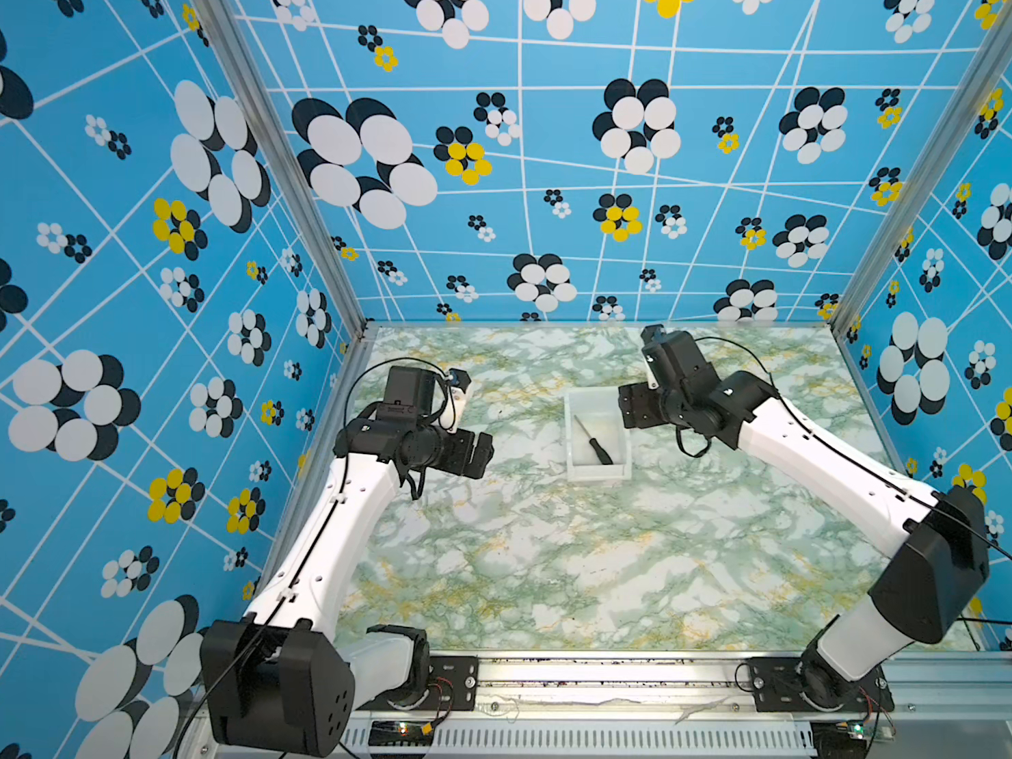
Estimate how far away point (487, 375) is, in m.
1.135
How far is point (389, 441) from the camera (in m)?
0.550
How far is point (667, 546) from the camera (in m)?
0.886
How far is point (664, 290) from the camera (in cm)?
119.3
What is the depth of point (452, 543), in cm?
89.1
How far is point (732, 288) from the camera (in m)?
1.191
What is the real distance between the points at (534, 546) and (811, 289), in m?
0.857
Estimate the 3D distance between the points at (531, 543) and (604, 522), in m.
0.136
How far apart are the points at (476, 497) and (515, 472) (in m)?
0.086
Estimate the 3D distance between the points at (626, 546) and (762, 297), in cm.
68.2
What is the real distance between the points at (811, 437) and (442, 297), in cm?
92.1
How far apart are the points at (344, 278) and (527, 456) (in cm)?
59.2
